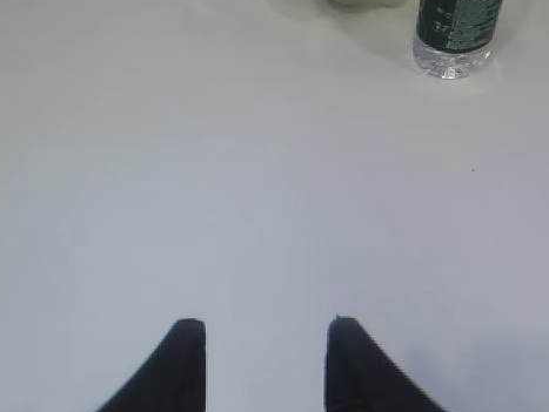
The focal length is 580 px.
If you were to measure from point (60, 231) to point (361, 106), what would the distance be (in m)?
0.250

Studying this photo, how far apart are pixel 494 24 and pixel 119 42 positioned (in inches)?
12.61

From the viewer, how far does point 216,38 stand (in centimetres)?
52.6

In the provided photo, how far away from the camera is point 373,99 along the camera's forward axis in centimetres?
47.0

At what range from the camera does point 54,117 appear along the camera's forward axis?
1.573 feet

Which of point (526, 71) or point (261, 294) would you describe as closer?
point (261, 294)

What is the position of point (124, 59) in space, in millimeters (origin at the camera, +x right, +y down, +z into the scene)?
(-135, -132, 517)

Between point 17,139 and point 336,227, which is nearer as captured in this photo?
point 336,227

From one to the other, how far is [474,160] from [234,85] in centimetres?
20.1

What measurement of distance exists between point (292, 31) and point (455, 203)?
225mm

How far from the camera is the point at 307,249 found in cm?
39.2

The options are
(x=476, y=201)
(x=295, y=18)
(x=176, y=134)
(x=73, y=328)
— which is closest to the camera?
(x=73, y=328)

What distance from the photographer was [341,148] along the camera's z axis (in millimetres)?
442

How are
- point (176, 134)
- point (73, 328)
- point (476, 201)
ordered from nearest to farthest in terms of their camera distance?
point (73, 328) < point (476, 201) < point (176, 134)

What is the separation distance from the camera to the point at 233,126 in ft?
1.515

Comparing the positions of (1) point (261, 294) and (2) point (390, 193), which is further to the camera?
(2) point (390, 193)

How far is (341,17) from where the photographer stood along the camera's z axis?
1.743 feet

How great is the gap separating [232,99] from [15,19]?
0.821 feet

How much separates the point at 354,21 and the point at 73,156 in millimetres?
274

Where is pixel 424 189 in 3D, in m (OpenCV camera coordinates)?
(0.107, -0.012, 0.415)

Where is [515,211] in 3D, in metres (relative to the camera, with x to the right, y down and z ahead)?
(0.163, 0.004, 0.400)

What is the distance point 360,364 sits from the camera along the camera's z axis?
0.316 ft

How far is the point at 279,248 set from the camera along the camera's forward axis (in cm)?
39.4
